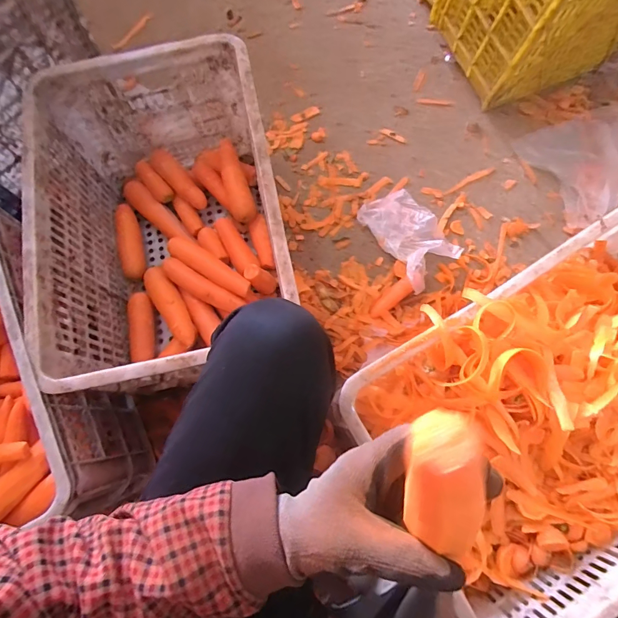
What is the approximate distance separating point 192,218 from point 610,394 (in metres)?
0.738

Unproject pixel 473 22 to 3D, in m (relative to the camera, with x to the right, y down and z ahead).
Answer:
(0.341, -0.594, 0.825)

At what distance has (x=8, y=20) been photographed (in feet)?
1.939

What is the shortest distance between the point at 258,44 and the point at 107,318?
757 millimetres

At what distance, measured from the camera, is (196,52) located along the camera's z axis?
626 mm

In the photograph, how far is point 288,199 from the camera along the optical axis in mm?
837

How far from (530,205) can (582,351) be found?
45.8cm

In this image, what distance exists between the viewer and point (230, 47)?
2.049 ft

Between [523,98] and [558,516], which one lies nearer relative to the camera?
[558,516]

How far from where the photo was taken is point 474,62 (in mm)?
860

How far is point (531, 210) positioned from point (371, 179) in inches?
13.53

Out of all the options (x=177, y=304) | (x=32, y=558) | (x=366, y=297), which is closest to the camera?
(x=32, y=558)

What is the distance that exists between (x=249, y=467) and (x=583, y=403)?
0.424 meters

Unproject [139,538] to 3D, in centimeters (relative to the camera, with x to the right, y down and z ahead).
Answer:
(-12.1, 16.3, 26.5)

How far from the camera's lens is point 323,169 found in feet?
2.837

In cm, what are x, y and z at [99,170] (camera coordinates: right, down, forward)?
(-40.6, -26.7, 74.0)

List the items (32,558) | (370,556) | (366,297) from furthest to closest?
1. (366,297)
2. (32,558)
3. (370,556)

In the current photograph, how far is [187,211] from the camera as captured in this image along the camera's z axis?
783mm

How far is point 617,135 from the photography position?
2.797 ft

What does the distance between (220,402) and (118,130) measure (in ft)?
2.044

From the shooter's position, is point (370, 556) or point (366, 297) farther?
point (366, 297)

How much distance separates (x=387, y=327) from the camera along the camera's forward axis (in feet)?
2.422

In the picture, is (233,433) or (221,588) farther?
(233,433)
